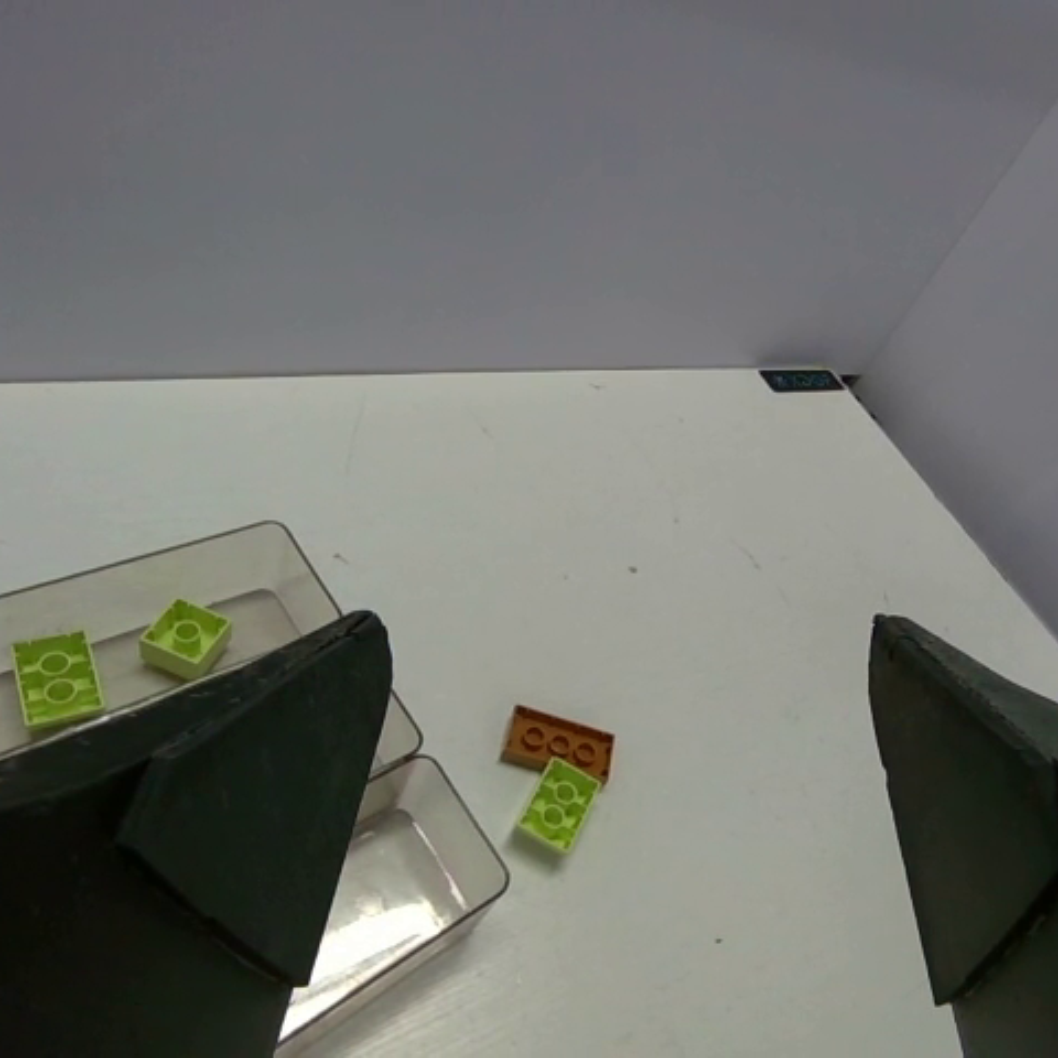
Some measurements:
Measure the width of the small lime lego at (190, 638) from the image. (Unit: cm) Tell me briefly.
I'd estimate 3.7 cm.

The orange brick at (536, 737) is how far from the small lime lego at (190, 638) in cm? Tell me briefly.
It's about 19.4 cm.

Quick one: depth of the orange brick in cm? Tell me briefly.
I'd estimate 51.0 cm.

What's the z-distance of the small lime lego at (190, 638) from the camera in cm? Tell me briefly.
The depth is 44.7 cm.

